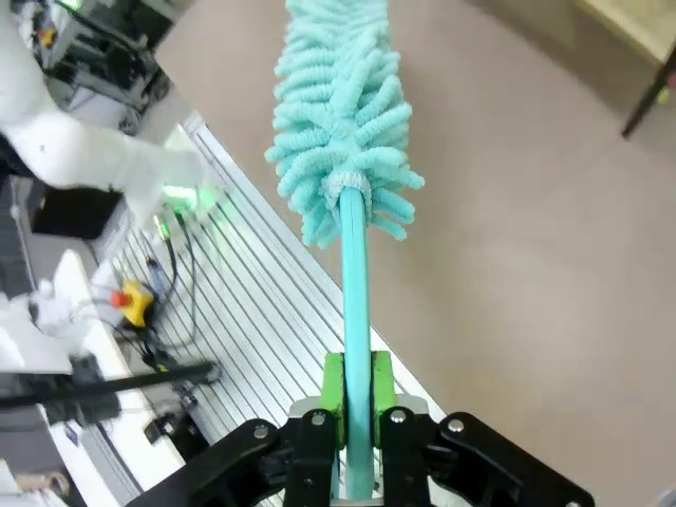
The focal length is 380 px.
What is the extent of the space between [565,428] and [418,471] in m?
0.405

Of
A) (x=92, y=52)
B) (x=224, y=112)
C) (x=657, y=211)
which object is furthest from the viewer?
(x=92, y=52)

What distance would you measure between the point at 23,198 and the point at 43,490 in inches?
119.15

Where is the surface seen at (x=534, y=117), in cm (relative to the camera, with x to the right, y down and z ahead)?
(24.3, -17.7, 39.8)

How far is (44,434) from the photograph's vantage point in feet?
3.952

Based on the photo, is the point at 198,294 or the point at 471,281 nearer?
the point at 471,281

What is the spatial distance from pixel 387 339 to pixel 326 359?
13.30 inches

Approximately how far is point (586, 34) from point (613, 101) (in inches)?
4.21

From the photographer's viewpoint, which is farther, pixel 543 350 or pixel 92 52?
pixel 92 52

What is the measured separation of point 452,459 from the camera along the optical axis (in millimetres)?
95

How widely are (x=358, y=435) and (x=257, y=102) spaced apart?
55.6 cm

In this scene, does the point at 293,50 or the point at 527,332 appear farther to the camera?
the point at 527,332

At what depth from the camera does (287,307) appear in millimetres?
679

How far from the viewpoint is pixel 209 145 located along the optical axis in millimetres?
777

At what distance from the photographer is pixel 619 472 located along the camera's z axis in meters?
0.324

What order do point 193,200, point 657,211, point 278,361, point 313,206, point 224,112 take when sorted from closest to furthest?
point 313,206 < point 657,211 < point 224,112 < point 278,361 < point 193,200

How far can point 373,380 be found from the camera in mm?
128

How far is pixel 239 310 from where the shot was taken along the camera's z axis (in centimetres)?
72.1

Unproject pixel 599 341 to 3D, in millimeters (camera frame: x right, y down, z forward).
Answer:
(302, 90, 357)

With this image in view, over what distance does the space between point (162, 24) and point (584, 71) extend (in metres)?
2.170

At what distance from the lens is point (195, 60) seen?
24.78 inches

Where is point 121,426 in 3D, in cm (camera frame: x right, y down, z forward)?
(-48.5, 37.0, 71.5)

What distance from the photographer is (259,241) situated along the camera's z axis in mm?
711
